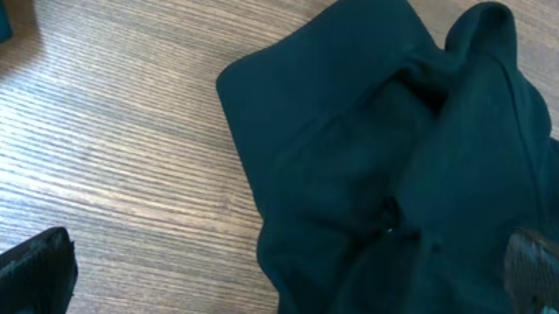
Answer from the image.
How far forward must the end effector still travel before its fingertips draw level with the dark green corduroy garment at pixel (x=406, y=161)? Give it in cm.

13.1 cm

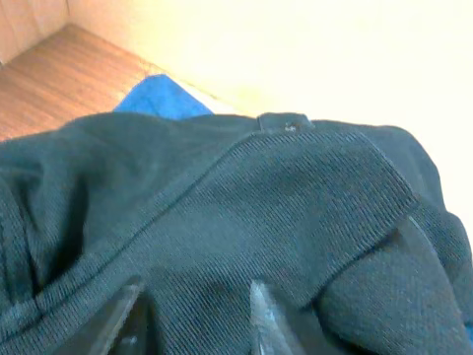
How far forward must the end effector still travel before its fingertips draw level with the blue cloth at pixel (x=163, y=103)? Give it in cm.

14.6 cm

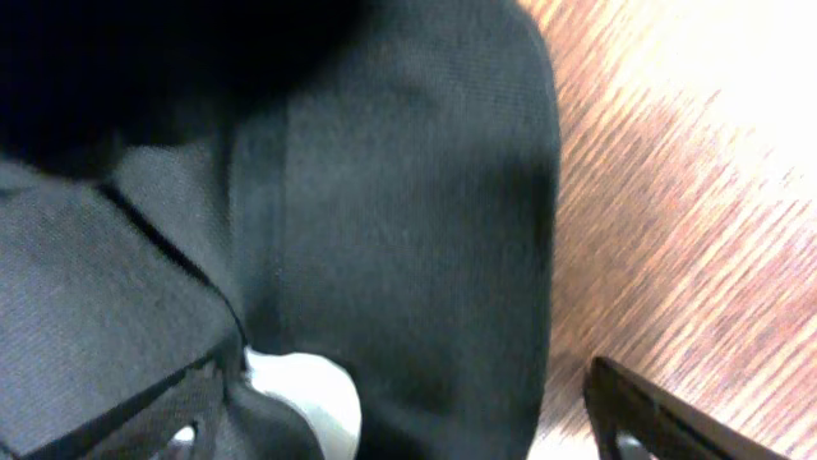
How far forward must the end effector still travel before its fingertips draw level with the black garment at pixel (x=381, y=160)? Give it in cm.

2.4 cm

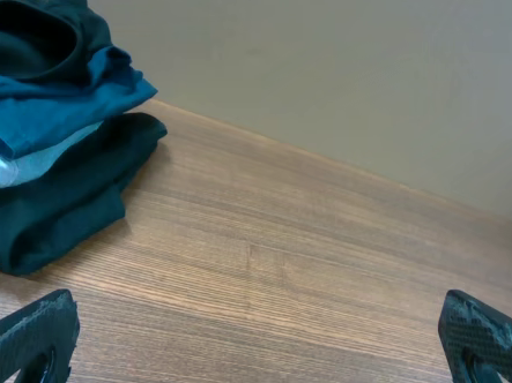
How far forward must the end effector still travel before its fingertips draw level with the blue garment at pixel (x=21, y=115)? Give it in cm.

18.1 cm

